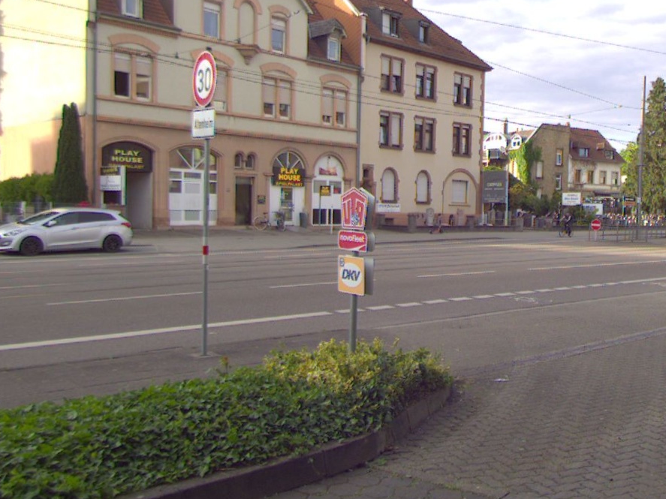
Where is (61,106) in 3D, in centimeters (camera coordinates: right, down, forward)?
(-1145, -591, 3400)

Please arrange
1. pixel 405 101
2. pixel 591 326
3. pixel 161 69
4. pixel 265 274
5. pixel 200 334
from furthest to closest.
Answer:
1. pixel 405 101
2. pixel 161 69
3. pixel 265 274
4. pixel 591 326
5. pixel 200 334

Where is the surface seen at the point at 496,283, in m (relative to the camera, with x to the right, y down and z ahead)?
(3.76, 0.75, 16.57)

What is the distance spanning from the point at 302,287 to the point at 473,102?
131 feet

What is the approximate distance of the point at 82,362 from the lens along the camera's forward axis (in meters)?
8.11

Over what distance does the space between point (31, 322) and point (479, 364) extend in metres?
6.51

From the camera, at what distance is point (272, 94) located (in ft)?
135

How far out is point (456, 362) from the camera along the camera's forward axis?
830 centimetres

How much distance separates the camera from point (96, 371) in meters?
7.76

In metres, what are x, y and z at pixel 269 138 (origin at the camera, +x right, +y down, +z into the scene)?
(-3.25, -5.80, 40.98)

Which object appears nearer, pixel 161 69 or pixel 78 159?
pixel 78 159

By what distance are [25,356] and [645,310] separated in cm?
936

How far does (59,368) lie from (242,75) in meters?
33.3

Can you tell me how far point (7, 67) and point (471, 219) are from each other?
27.3 meters

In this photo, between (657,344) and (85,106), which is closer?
(657,344)

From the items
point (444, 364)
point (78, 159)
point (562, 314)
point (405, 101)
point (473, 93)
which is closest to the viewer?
point (444, 364)

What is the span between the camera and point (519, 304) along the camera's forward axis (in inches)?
519

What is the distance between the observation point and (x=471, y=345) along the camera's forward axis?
933cm

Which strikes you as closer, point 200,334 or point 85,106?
point 200,334

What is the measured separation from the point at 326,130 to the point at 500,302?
3094 centimetres

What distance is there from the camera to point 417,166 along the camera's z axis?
160ft

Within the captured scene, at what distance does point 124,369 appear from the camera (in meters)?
7.84

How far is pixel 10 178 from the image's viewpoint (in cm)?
3683
